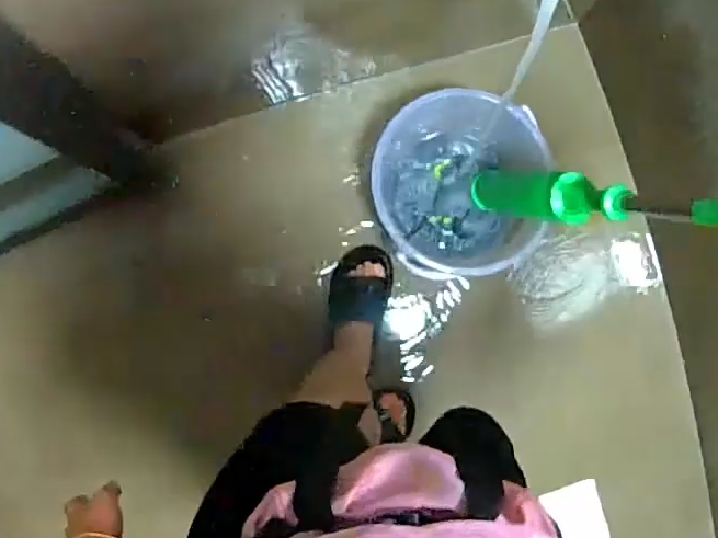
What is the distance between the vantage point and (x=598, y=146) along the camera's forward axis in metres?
1.410

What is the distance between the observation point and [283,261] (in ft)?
4.182

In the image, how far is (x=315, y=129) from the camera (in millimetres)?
1321

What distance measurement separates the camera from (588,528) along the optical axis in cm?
130.2

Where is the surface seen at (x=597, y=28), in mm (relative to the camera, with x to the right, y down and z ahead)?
(499, -491, 1274)

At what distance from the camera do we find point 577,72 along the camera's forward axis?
1.368 meters

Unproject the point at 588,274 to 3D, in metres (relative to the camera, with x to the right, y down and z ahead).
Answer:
(0.478, 0.017, 1.353)

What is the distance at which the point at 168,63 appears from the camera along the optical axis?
95.3 centimetres

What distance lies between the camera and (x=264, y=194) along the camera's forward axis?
52.23 inches

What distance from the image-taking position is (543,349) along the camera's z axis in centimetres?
134.8

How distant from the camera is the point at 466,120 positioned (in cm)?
121.2
